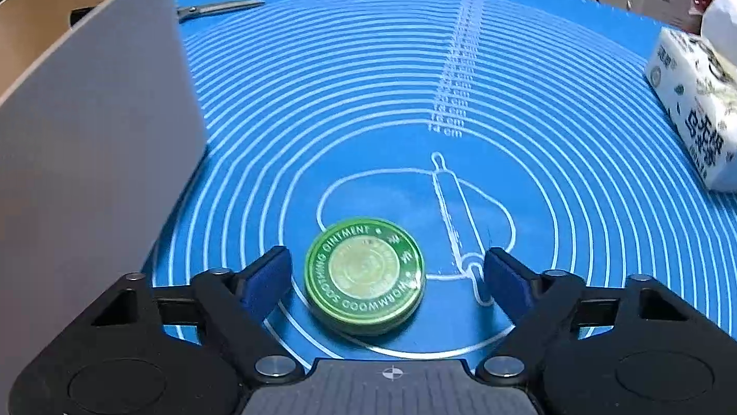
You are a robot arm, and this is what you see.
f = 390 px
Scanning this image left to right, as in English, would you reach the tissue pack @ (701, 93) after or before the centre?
after
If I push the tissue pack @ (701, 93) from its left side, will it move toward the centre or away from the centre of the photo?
away from the centre
